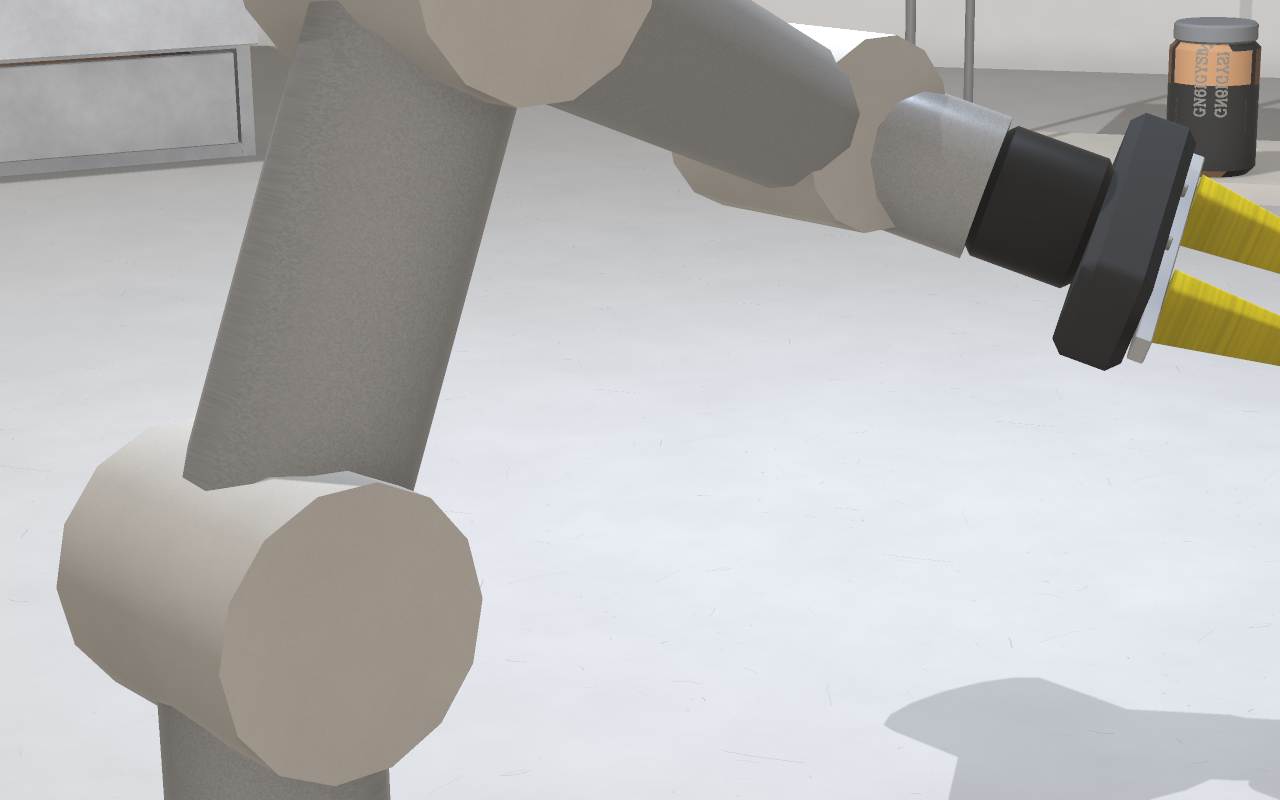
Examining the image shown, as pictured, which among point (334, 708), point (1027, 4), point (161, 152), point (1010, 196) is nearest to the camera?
point (334, 708)

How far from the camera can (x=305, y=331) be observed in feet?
1.83

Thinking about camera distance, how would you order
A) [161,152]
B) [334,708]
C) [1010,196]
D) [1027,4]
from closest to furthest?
[334,708], [1010,196], [161,152], [1027,4]

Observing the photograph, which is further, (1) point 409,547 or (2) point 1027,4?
(2) point 1027,4

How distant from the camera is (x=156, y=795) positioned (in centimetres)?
87.9

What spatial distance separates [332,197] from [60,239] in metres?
1.37

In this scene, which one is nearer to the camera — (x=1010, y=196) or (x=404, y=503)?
(x=404, y=503)

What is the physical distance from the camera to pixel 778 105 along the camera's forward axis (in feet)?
2.54

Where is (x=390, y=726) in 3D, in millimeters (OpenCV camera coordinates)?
(-58, 75, 567)

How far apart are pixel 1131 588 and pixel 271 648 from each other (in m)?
0.61

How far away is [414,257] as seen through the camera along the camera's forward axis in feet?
1.84

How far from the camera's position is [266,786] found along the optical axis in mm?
568

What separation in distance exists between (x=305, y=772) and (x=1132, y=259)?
1.321 ft

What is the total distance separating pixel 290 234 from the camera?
559 millimetres

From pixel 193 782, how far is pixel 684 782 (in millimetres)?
335

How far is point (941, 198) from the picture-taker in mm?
874

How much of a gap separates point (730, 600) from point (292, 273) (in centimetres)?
53.7

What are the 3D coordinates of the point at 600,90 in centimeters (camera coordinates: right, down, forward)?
(-1.1, -8.3, 65.5)

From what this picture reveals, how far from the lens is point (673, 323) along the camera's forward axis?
1577 mm

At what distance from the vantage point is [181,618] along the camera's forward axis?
0.55 m

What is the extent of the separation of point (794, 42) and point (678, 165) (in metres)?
0.13

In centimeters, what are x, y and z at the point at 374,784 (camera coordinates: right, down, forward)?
(-6.3, 9.2, 58.7)
